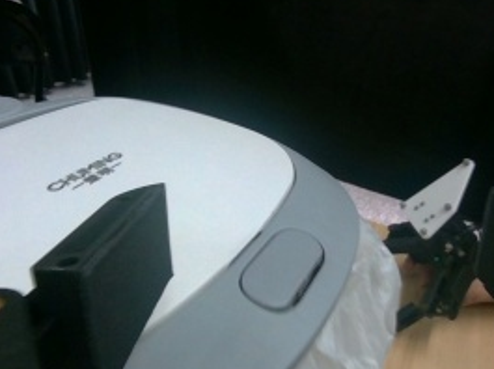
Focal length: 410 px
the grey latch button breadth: 0.024 m
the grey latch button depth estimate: 0.150 m
